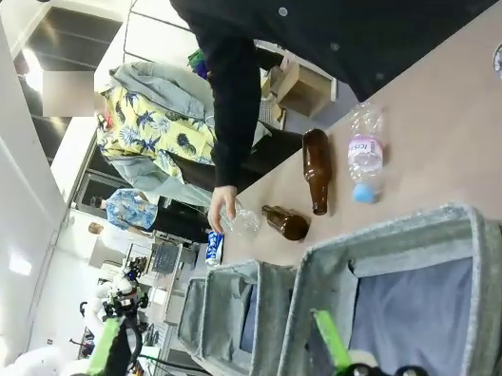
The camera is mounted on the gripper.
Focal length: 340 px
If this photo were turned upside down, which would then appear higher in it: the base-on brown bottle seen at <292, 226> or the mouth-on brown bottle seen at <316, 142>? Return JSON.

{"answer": "the base-on brown bottle"}

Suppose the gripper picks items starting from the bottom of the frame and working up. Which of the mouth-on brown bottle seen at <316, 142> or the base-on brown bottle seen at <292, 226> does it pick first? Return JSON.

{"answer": "the base-on brown bottle"}

